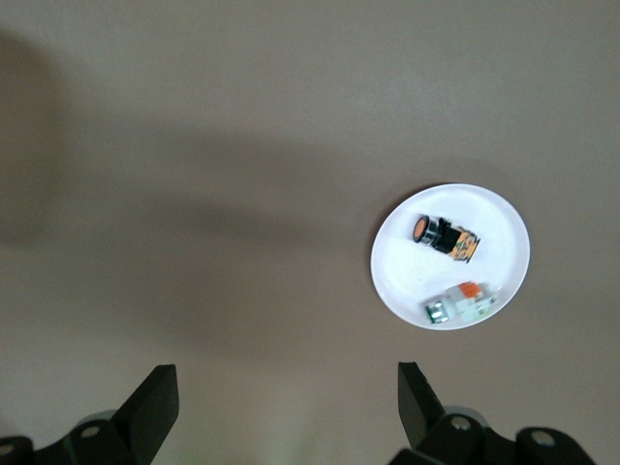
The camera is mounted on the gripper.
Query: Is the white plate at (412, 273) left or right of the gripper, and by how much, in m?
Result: 0.138 m right, approximately.
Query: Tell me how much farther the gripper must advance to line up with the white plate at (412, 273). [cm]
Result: About 30.1 cm.
